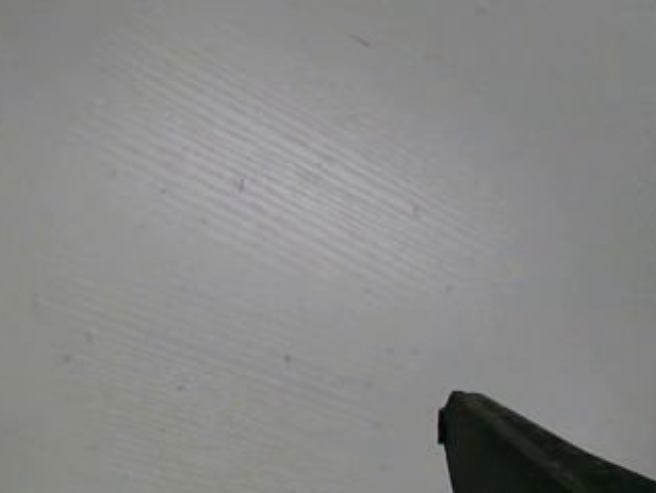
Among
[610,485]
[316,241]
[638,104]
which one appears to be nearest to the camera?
[610,485]

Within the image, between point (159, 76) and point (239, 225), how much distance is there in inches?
2.78

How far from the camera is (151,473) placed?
0.329 m

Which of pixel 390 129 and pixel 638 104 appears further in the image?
pixel 638 104

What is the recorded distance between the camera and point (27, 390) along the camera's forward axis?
1.009 feet

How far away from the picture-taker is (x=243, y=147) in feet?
1.148

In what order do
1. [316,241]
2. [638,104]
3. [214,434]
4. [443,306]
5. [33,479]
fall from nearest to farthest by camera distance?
[33,479] → [214,434] → [316,241] → [443,306] → [638,104]

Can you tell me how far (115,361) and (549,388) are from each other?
8.91 inches

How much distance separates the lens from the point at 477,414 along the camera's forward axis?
135 mm

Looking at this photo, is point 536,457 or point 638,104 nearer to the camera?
point 536,457

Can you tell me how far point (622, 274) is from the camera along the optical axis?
0.442 metres

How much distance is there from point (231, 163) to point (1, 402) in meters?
0.139

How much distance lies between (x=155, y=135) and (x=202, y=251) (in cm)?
5.2

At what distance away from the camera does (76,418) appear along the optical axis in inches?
12.43

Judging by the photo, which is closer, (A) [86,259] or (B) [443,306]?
(A) [86,259]

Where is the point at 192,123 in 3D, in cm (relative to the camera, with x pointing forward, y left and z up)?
(34.0, 5.8, 5.2)

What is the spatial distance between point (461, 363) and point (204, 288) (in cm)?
13.7

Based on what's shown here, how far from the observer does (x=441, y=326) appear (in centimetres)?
39.3

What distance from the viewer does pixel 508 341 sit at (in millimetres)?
410

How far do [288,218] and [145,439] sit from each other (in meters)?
0.115

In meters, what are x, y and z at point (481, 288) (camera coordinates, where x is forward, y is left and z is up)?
(0.403, -0.075, -0.021)

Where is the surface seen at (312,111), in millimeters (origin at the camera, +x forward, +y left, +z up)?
(365, 8, 60)

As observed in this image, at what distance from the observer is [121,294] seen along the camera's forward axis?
325 millimetres
